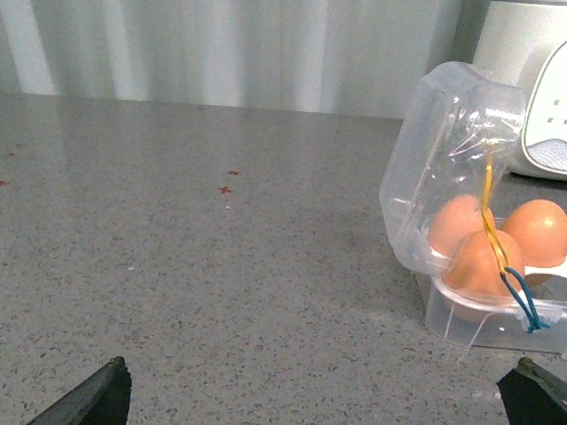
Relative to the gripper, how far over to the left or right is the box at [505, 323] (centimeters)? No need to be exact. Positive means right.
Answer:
+12
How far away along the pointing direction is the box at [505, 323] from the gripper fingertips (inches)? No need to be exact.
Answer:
5
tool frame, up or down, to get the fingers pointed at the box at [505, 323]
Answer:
down
